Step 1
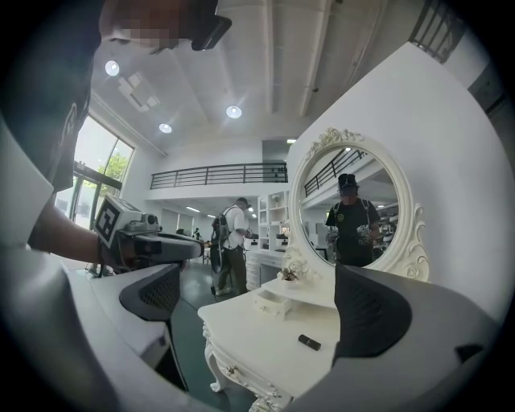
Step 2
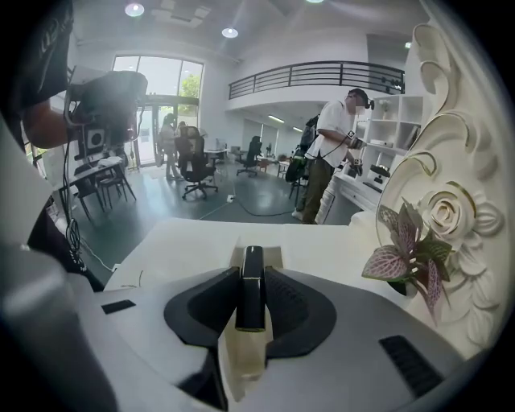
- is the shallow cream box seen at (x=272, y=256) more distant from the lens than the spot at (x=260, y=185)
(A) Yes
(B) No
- (B)
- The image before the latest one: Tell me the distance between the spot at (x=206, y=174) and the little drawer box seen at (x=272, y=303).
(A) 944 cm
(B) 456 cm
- (B)
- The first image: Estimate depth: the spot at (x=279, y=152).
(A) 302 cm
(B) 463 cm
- (B)
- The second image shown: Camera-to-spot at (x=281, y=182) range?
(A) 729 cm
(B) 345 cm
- (B)
